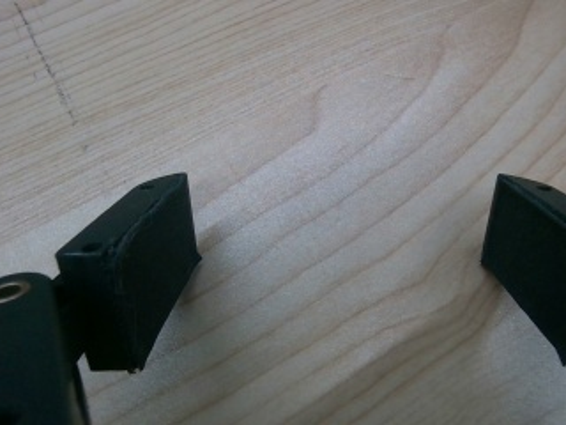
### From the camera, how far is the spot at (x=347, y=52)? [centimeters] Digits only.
13.2

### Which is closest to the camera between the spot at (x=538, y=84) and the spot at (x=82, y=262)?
spot at (x=82, y=262)

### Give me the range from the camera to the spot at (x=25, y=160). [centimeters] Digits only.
12.1

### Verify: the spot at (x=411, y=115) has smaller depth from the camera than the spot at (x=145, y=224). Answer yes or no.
no

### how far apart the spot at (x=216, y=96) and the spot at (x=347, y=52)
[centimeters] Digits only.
4.8

